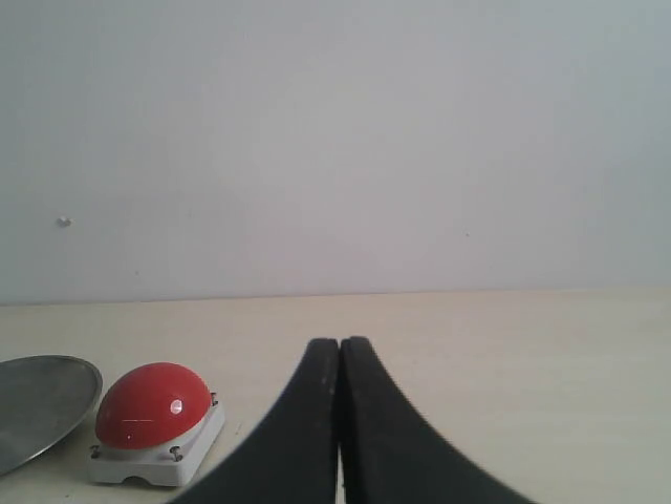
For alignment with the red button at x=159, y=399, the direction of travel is left.
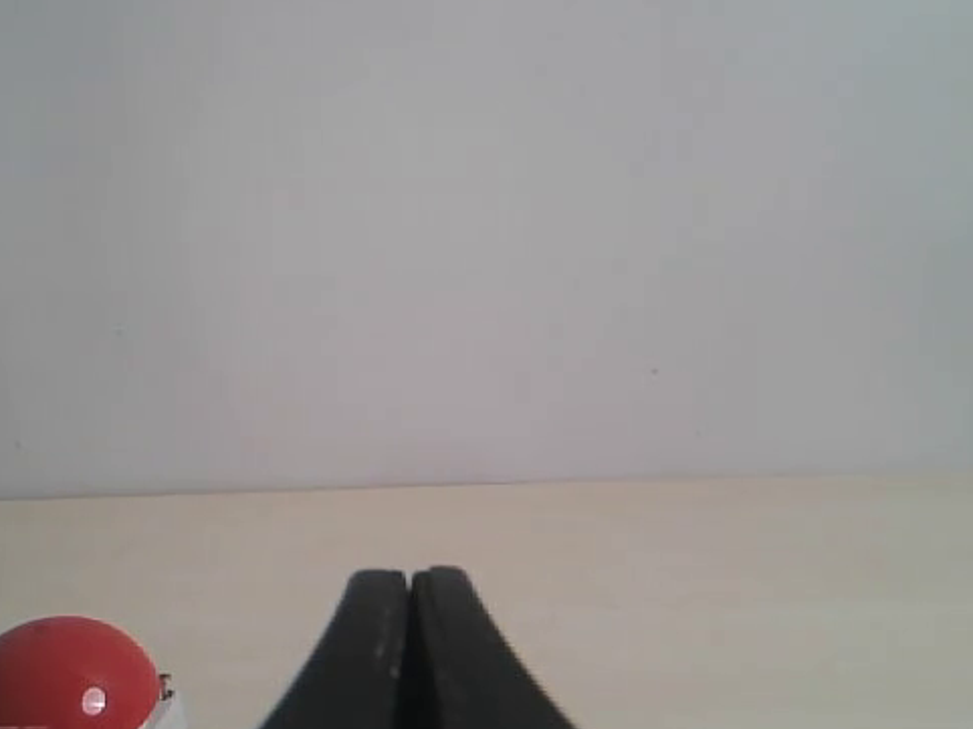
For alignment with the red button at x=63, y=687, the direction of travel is left.
